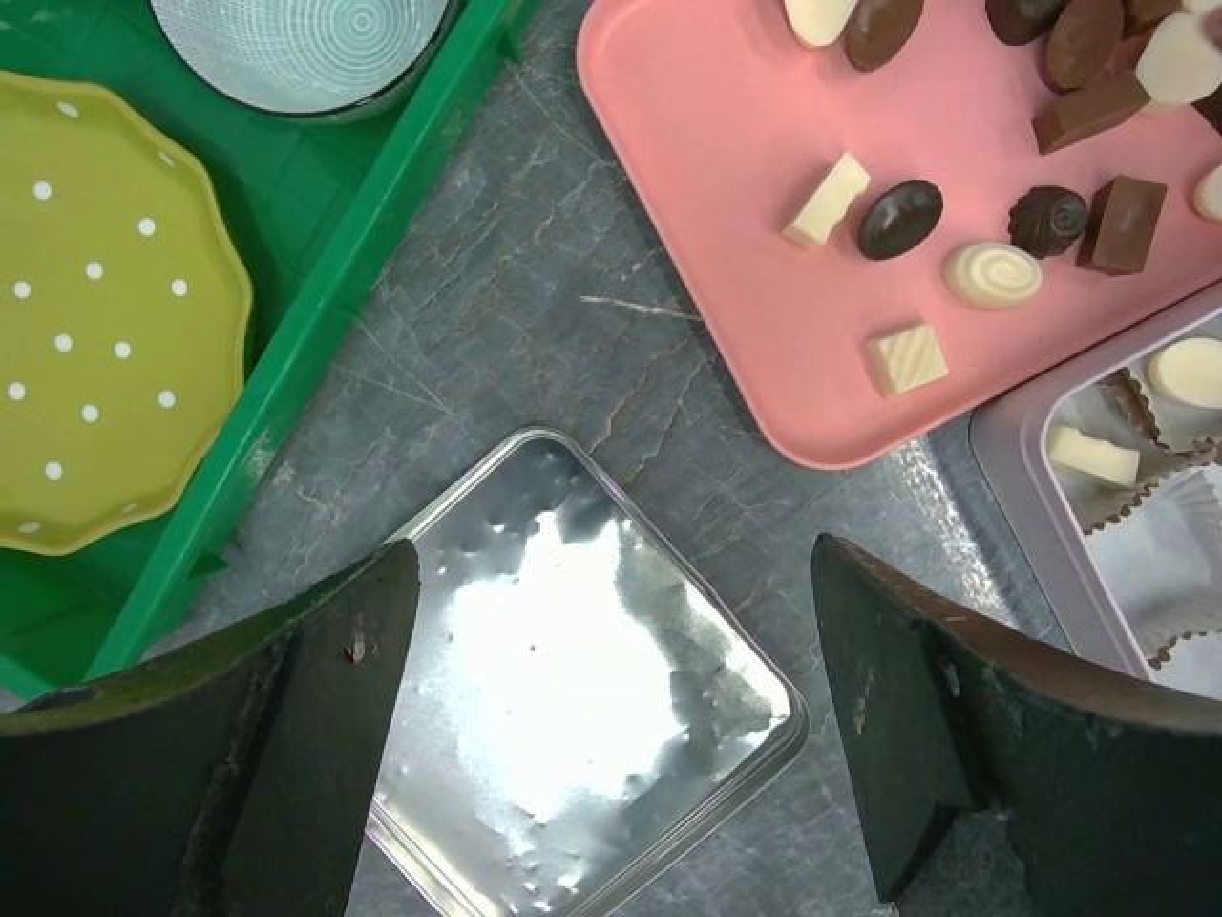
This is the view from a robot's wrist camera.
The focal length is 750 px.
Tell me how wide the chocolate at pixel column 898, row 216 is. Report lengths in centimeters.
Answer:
2.5 centimeters or so.
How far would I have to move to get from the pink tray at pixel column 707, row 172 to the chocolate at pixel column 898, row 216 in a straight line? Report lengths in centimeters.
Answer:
roughly 7.9 centimeters
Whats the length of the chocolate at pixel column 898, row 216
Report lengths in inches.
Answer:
It comes to about 1.4 inches.
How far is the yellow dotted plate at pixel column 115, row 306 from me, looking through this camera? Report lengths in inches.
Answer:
Depth: 12.5 inches.
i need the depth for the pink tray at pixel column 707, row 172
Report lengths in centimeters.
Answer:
Somewhere near 31.2 centimeters.
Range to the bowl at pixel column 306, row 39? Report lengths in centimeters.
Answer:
Around 29.5 centimeters.
